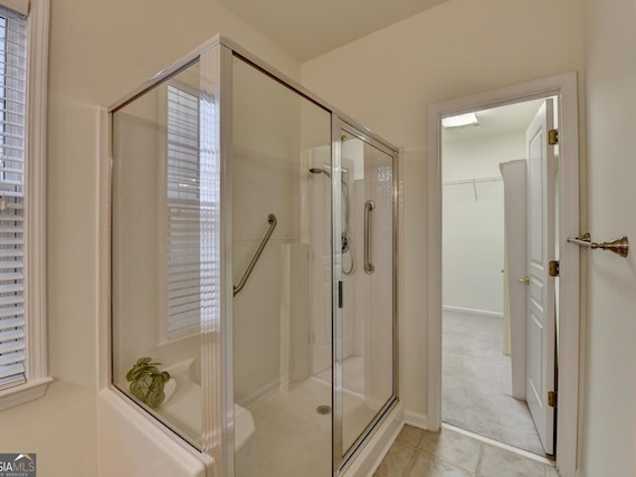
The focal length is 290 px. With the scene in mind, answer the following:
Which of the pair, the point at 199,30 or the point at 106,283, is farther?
the point at 199,30

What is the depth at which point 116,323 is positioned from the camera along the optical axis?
139 centimetres

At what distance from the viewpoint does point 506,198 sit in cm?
242

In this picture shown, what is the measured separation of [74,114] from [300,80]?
1817 millimetres

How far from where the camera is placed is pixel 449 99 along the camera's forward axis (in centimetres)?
188

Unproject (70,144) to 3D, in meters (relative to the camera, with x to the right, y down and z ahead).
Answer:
(-1.07, -0.41, 1.28)

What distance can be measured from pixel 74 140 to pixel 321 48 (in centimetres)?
193

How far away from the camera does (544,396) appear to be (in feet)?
5.52

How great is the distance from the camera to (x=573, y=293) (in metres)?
1.51

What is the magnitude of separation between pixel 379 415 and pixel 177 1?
2800 millimetres

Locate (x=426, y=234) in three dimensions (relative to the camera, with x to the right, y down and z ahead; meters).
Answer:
(0.74, -0.03, 1.97)

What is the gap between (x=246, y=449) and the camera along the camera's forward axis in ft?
3.49

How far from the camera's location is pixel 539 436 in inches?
70.9

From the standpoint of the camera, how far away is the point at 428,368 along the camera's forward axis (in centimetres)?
195

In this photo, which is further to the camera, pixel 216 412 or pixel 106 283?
pixel 106 283

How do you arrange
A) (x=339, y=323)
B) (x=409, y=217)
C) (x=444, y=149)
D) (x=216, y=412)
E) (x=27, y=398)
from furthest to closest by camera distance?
(x=444, y=149), (x=409, y=217), (x=339, y=323), (x=27, y=398), (x=216, y=412)

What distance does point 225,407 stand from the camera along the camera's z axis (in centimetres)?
88

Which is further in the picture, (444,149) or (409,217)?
(444,149)

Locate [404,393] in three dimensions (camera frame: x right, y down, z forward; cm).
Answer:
(62, 111, 206)

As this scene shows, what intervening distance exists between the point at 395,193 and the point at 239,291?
1.32 m

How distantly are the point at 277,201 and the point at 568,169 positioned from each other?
1631mm

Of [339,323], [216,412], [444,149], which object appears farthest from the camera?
[444,149]

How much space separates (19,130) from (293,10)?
1731 millimetres
